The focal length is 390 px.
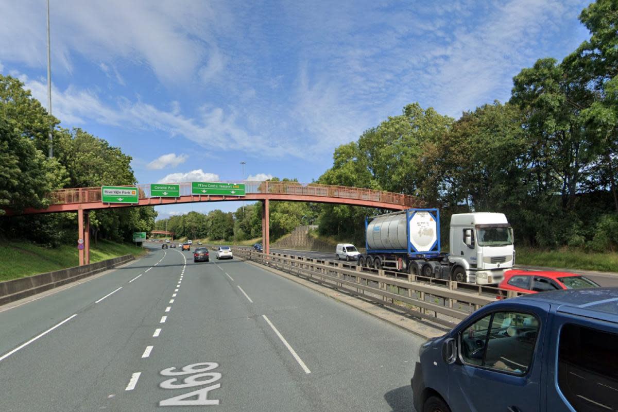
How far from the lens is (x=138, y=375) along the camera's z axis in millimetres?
6121

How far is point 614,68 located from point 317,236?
54451 millimetres

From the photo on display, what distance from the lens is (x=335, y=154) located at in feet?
201

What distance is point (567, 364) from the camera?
2.49 m

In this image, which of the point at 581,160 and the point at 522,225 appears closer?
the point at 581,160

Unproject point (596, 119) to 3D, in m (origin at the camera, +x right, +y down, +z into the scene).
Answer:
(14.15, -4.24, 19.11)

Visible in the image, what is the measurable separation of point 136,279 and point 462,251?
745 inches

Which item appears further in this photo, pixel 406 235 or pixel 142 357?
pixel 406 235

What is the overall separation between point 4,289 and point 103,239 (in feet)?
176

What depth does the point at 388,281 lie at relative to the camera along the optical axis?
10.8 m

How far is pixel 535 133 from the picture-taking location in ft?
82.4

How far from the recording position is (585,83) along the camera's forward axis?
2439cm

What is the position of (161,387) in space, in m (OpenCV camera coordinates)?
(-2.13, 2.61, 5.61)

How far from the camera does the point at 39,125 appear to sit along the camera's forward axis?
33781 millimetres

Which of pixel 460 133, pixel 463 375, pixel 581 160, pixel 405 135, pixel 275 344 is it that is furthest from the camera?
pixel 405 135

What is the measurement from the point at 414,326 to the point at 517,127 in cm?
2534

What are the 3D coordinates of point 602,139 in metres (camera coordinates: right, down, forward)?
(15.22, -3.43, 20.16)

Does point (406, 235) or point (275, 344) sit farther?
point (406, 235)

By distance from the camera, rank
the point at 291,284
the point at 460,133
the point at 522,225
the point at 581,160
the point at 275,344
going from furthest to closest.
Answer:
the point at 460,133 > the point at 522,225 > the point at 581,160 > the point at 291,284 > the point at 275,344

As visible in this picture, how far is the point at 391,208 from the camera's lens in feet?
140

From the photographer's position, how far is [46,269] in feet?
88.1

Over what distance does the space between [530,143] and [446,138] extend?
9979mm

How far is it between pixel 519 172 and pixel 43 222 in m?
41.6
